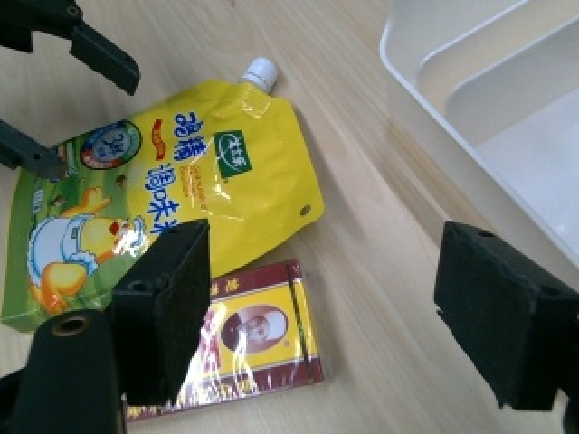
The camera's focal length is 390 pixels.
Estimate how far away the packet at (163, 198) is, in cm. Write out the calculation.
Actual size ≈ 19.6 cm
Edges: (8, 265), (303, 140)
Size in the image = √((303 - 8)² + (265 - 140)²) = 320 px
Depth = focal length · actual size / size in the image = 390 · 19.6 / 320 = 23.9 cm
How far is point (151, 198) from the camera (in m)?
0.23
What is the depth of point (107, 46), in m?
0.22
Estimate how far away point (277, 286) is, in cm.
19.2
